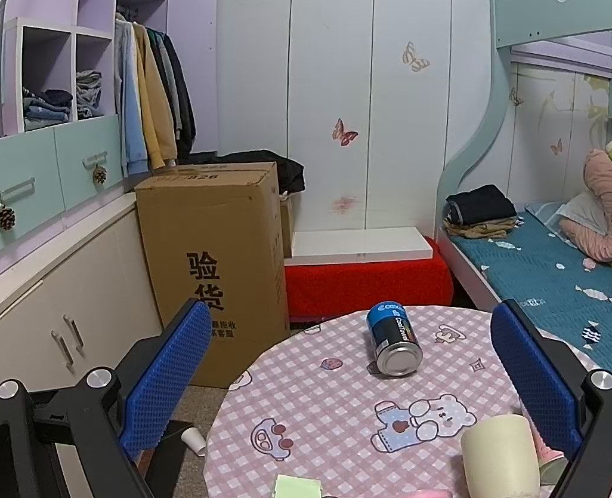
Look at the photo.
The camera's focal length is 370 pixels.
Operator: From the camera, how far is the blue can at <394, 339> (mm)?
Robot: Close to 479 millimeters.
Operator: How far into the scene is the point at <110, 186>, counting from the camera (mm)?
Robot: Its depth is about 1112 millimeters.
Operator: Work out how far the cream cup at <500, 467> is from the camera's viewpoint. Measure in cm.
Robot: Close to 26.6 centimeters.
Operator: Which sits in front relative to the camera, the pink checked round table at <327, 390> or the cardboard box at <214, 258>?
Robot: the pink checked round table
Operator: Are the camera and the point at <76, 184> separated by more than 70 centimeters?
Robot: Yes
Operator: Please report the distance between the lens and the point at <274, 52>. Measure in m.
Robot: The camera is 1.527 meters from the point at <274, 52>.
